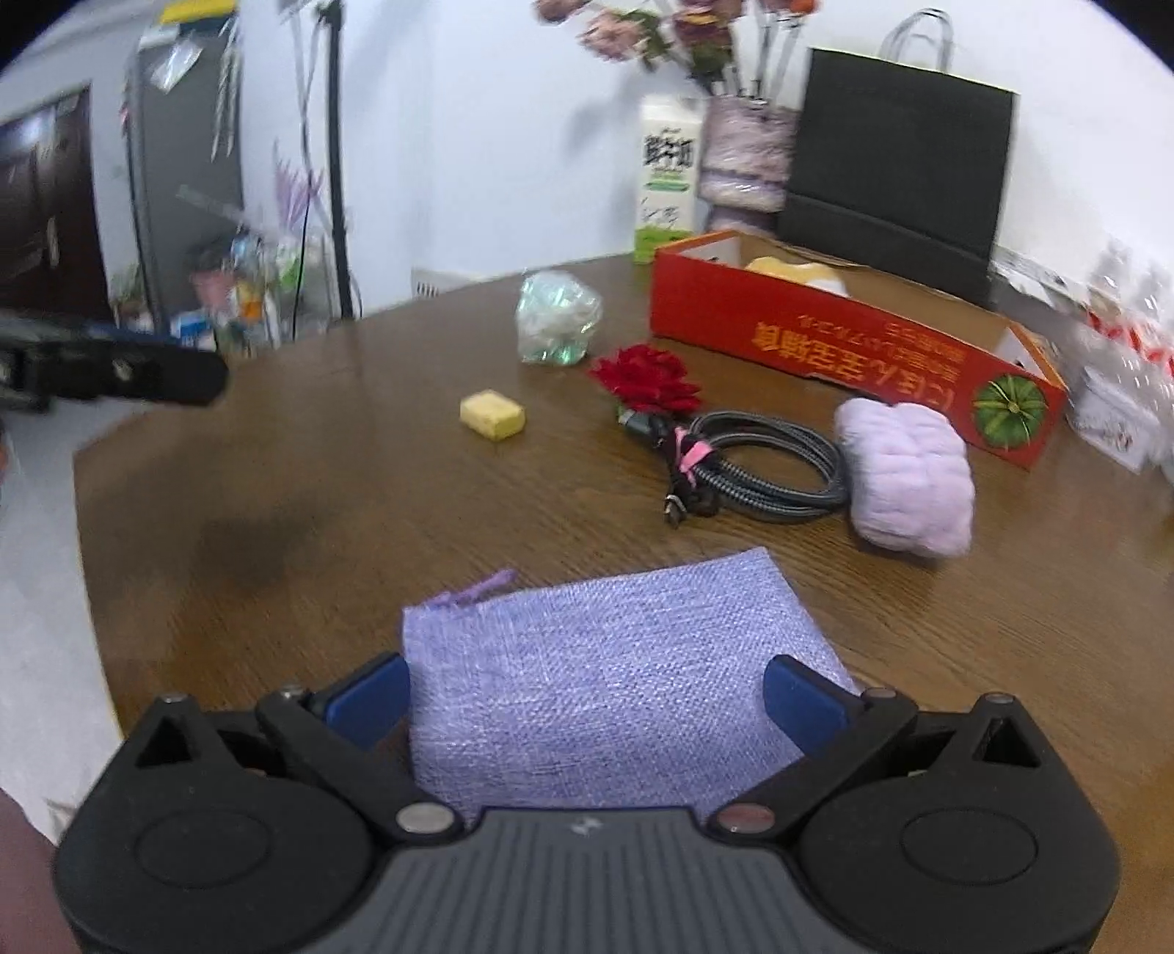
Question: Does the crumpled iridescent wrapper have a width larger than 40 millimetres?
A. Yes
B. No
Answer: A

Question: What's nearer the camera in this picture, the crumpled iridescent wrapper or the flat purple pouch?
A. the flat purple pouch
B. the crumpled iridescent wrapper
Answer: A

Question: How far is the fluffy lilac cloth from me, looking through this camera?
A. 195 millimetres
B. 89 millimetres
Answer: A

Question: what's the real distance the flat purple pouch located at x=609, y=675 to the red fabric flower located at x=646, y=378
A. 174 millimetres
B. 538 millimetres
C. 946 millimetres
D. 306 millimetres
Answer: A

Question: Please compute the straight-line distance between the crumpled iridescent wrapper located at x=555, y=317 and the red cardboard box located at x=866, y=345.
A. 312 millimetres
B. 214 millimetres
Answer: B

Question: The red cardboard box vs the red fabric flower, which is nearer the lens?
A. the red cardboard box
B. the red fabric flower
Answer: B

